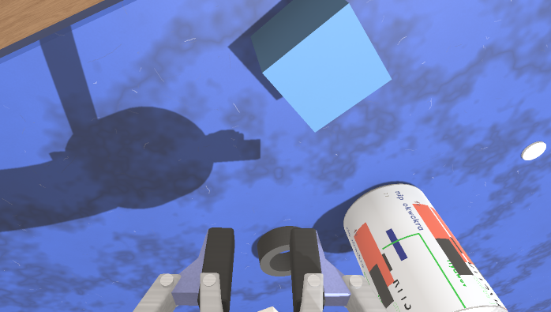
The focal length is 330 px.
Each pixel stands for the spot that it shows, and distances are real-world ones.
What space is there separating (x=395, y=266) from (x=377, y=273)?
1.5 cm

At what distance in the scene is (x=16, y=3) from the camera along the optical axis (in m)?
0.808

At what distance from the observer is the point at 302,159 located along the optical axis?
9.39 inches

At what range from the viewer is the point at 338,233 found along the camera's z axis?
0.306m

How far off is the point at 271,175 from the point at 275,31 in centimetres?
11.3

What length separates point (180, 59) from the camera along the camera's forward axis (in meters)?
0.176

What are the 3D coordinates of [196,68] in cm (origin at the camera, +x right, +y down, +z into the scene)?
(-4.4, -4.9, 18.0)

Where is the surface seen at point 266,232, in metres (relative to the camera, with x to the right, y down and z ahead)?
(-0.008, 0.067, 0.286)

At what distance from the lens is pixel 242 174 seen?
238 mm

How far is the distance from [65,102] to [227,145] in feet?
0.315

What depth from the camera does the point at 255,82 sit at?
192 mm

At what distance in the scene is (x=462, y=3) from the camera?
18.4cm

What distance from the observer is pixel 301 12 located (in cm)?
15.2

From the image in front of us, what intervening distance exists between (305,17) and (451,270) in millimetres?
177
